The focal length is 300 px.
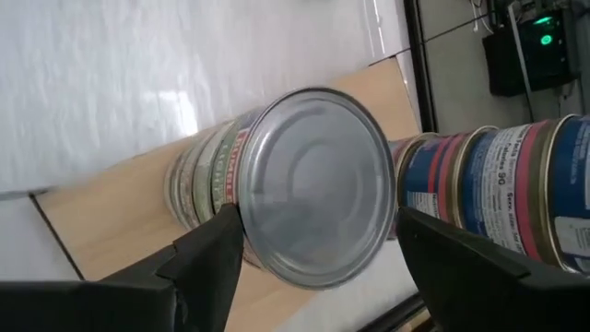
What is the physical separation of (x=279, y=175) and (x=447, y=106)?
220.7 cm

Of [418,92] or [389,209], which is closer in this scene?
[389,209]

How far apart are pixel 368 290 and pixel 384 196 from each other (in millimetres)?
331

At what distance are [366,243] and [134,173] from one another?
18.2cm

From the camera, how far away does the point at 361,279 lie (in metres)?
0.418

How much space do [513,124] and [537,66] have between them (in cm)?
57.7

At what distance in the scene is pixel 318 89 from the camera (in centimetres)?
12.4

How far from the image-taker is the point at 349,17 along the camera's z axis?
1.378 feet

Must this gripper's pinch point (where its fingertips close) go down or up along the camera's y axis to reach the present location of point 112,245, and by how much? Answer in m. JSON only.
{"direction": "down", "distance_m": 0.038}

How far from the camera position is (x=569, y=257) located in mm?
131

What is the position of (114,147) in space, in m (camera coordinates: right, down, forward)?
(-0.161, -0.018, 0.259)

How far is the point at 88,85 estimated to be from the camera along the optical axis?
0.250 m

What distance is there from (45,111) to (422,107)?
0.481m

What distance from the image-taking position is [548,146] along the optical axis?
0.140 meters

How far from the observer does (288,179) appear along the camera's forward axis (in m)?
0.116

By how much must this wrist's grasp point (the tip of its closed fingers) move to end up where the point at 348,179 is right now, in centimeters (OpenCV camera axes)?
(1.1, -1.3, 2.1)

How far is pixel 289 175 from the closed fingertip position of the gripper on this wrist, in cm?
2.2

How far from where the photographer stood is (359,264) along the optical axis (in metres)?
0.131

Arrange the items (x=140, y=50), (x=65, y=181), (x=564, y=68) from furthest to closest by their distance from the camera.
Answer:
(x=564, y=68) → (x=140, y=50) → (x=65, y=181)

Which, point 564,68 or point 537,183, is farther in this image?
point 564,68

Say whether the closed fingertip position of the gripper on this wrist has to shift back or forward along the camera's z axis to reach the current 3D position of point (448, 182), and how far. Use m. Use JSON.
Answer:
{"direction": "forward", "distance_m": 0.061}

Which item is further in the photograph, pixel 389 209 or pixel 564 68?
pixel 564 68

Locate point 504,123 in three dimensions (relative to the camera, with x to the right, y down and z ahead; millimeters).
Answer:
(1708, -368, 2453)

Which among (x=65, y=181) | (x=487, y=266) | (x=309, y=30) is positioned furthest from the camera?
(x=309, y=30)

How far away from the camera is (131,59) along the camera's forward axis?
26.8 cm

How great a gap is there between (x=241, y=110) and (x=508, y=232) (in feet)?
0.861

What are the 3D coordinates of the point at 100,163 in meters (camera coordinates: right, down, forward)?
(-0.170, -0.003, 0.253)
